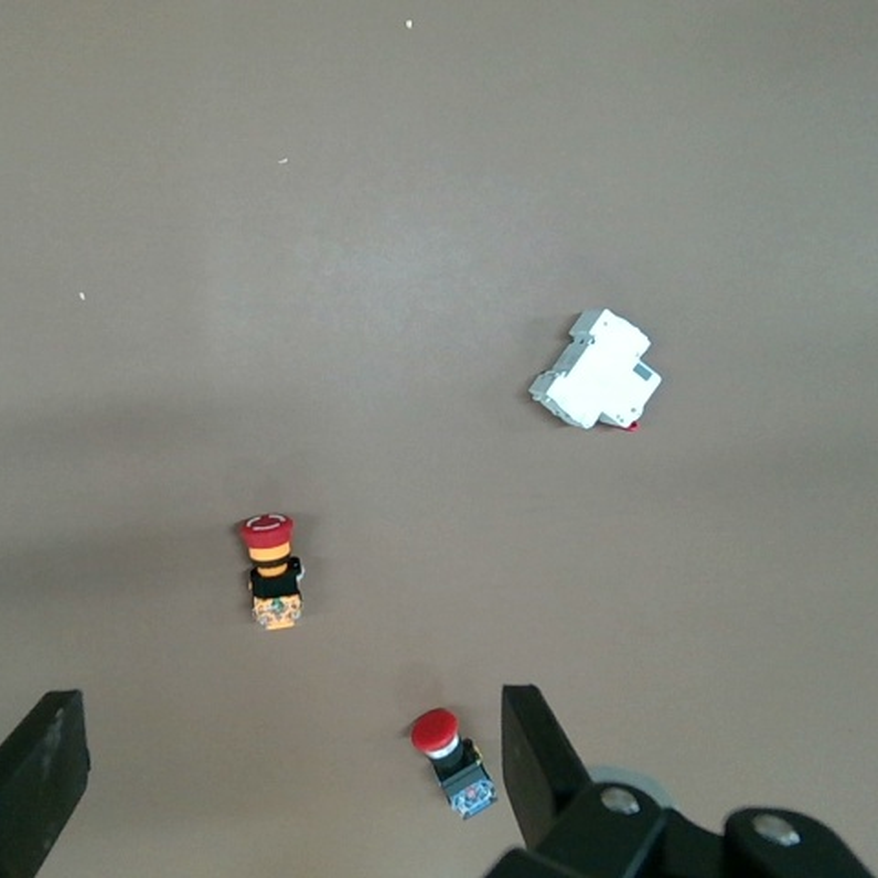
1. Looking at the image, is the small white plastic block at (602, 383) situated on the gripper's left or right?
right
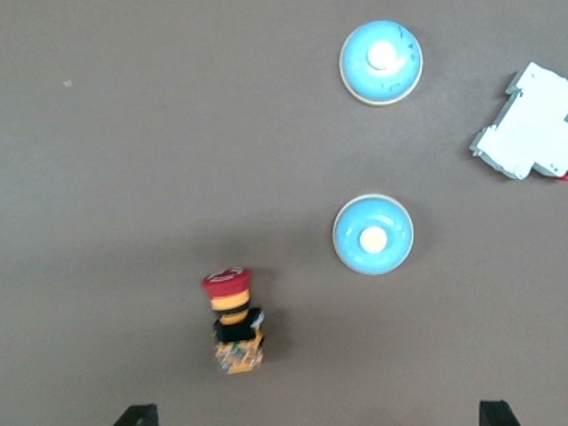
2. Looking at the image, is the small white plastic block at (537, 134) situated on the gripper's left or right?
right
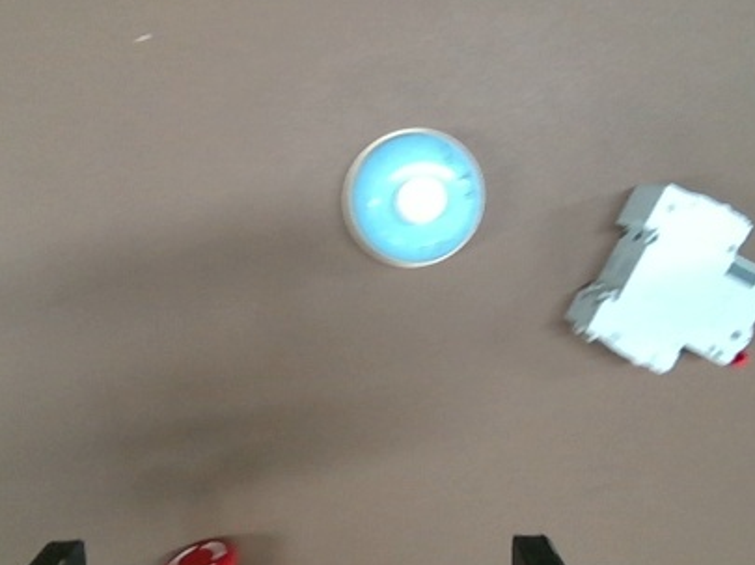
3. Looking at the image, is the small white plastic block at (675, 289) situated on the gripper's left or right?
right
